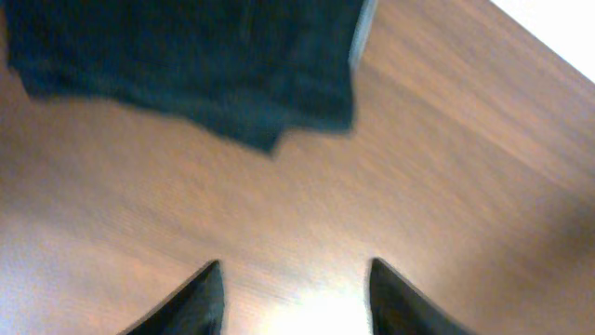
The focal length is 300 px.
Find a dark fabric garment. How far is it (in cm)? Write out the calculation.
Pixel: (234, 64)
Edges: (20, 75), (350, 75)
Size in pixels = 350 − 20 = 330 px
Physical size ≈ 28.8 cm
Depth = focal length × physical size ÷ size in pixels = 300 × 28.8 ÷ 330 = 26.2 cm
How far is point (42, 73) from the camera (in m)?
0.249
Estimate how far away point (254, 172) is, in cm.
30.2
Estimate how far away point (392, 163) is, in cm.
33.7
